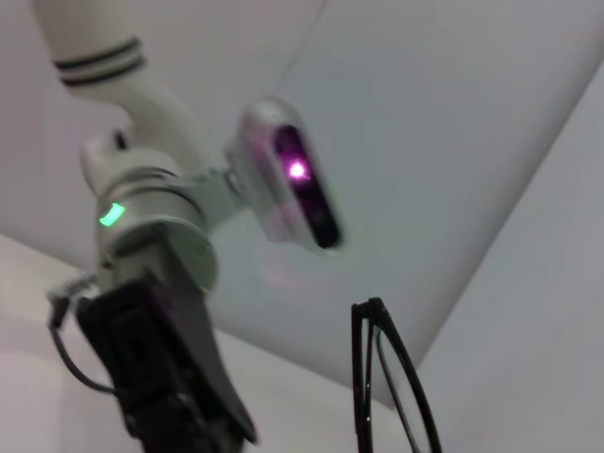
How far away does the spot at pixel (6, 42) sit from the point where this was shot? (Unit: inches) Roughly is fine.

Estimated at 23 in.

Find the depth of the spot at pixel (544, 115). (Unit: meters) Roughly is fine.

Somewhere near 0.73 m.

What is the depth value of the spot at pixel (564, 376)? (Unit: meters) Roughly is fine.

The camera is 0.57 m from the spot at pixel (564, 376).

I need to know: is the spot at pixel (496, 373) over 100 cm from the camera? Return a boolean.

False

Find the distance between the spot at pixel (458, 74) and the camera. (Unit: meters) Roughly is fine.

About 0.69 m.

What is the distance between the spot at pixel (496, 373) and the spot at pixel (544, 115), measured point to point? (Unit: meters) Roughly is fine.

0.33 m

